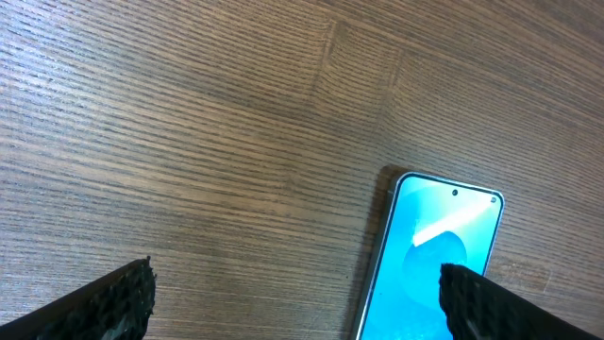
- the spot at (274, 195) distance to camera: 14.2cm
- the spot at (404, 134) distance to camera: 15.7cm
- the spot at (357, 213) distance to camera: 15.5cm
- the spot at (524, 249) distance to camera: 19.1cm
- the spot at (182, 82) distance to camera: 12.5cm
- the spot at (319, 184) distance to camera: 14.7cm
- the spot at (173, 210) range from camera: 13.0cm
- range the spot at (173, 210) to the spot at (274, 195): 4.4cm
